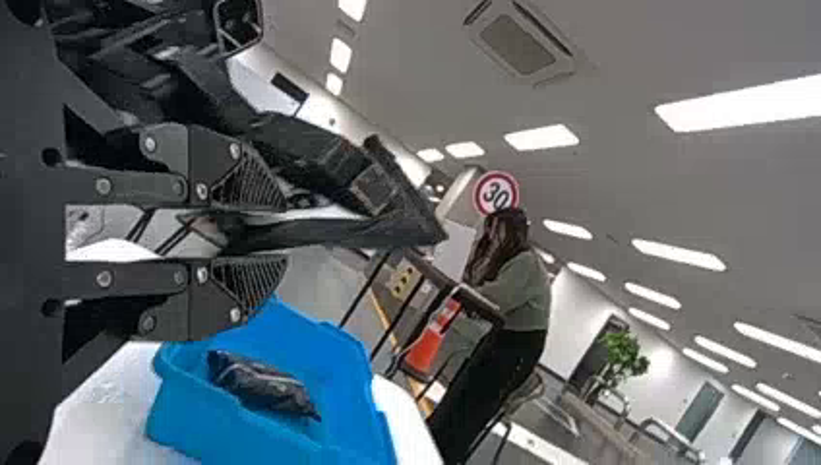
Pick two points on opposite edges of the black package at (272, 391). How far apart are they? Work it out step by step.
Physical size ≈ 12.3 cm
Edge pixels: (209, 370), (314, 405)
Size in the image = √((314 − 209)² + (405 − 370)²) = 111 px
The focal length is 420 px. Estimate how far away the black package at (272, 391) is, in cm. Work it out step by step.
Depth = focal length × physical size ÷ size in the image = 420 × 12.3 ÷ 111 = 46.5 cm
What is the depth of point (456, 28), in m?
3.572
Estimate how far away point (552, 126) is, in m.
4.011
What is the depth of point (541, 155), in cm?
468.6
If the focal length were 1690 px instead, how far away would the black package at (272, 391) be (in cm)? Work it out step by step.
Depth = focal length × physical size ÷ size in the image = 1690 × 12.3 ÷ 111 = 187.3 cm
